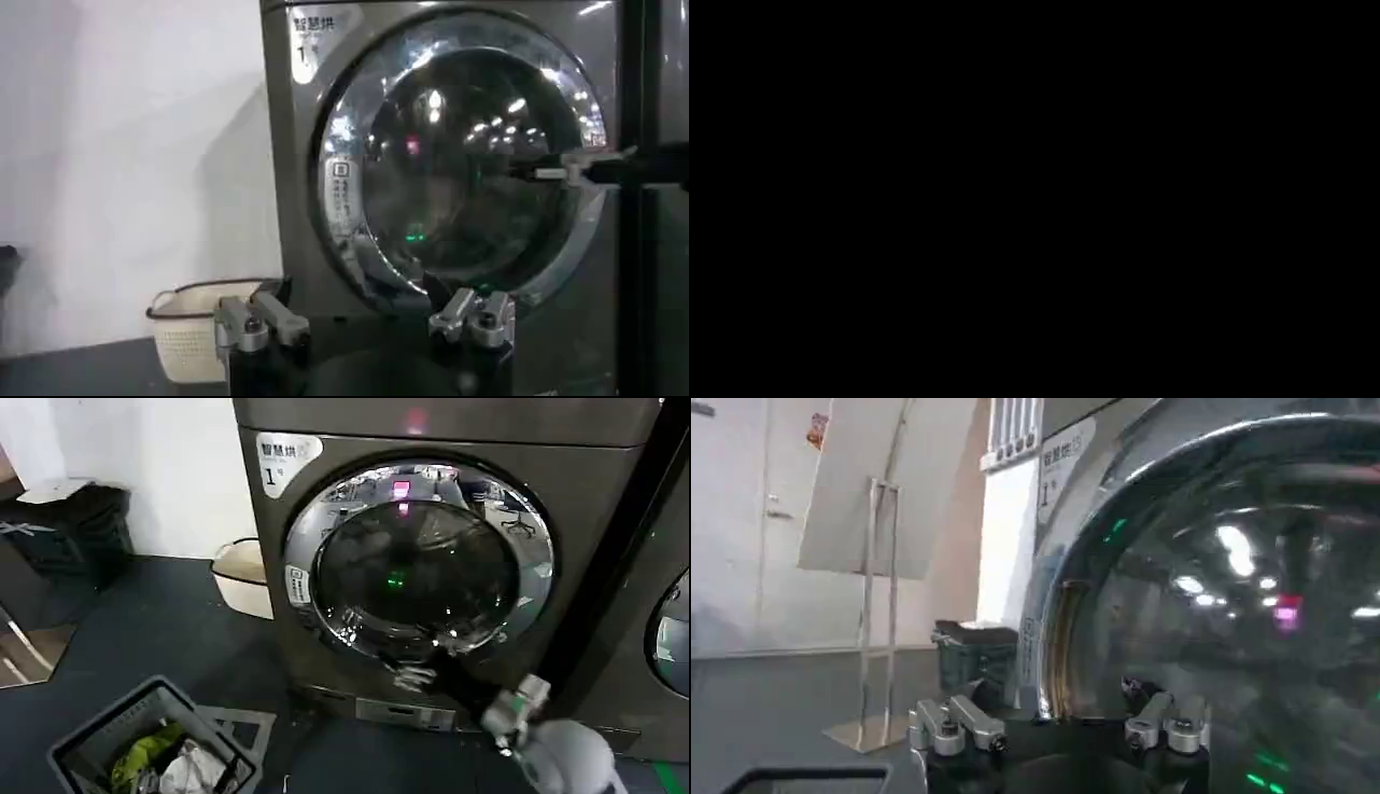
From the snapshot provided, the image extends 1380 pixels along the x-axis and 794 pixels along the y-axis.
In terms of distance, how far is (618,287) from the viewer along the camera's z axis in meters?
0.683

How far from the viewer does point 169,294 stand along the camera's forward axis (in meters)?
0.924

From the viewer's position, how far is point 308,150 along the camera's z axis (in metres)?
0.604

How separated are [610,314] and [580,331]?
0.067m

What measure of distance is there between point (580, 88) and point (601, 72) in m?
0.145

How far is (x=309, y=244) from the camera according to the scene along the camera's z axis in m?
0.619

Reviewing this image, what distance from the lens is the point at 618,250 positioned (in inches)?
26.65

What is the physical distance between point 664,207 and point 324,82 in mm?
644

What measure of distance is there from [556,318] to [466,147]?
1.221 feet

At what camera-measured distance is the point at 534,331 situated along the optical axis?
2.189 ft

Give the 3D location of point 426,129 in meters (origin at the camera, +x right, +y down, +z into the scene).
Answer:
(0.141, -0.127, 0.617)

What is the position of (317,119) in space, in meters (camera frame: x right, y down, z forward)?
(-0.048, -0.139, 0.597)

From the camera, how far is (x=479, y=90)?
607 mm

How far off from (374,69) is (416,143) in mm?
144

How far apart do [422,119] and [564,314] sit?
1.502 feet

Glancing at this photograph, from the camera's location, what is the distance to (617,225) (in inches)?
26.39

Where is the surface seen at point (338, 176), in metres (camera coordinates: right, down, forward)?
(-0.011, -0.042, 0.582)

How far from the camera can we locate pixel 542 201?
613 millimetres
